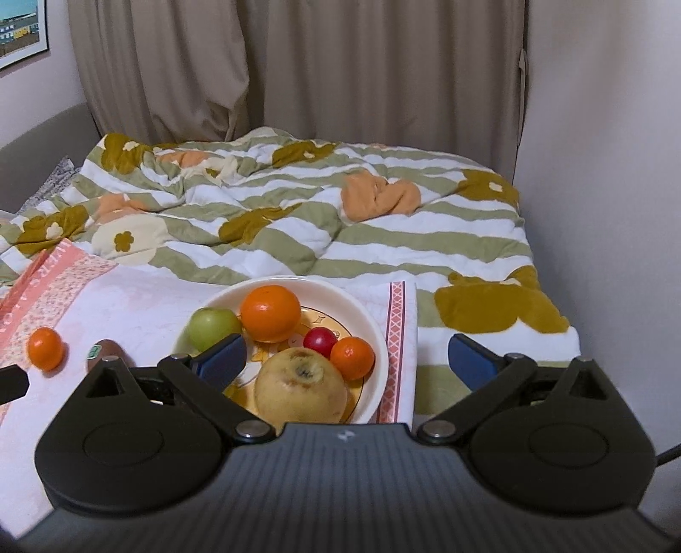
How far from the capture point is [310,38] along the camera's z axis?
1.037 m

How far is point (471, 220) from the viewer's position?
752mm

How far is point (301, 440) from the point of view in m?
0.053

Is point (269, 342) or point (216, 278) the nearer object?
point (269, 342)

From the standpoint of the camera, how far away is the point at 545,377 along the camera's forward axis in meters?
0.074

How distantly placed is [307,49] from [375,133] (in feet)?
1.532

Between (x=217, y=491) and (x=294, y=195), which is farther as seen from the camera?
(x=294, y=195)

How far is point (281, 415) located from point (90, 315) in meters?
0.327

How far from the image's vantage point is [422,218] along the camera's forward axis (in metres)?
0.782

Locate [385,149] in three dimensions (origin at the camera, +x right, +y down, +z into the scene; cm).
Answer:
(15.5, -42.6, 114.5)

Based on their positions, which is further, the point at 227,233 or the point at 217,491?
the point at 227,233

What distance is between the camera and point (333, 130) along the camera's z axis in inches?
51.52

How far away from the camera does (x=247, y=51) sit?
1.052 metres

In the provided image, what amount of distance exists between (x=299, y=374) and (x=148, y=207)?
0.912 meters

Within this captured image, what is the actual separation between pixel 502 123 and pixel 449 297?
0.963m

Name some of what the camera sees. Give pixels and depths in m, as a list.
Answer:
- pear (302, 389): 0.202 m
- cream bowl (375, 327): 0.277 m
- small tangerine (353, 357): 0.249 m
- red cherry tomato (319, 341): 0.270 m

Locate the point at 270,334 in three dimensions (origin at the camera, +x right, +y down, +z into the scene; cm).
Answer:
(-6.6, 6.5, 27.5)

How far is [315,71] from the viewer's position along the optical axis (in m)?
1.141
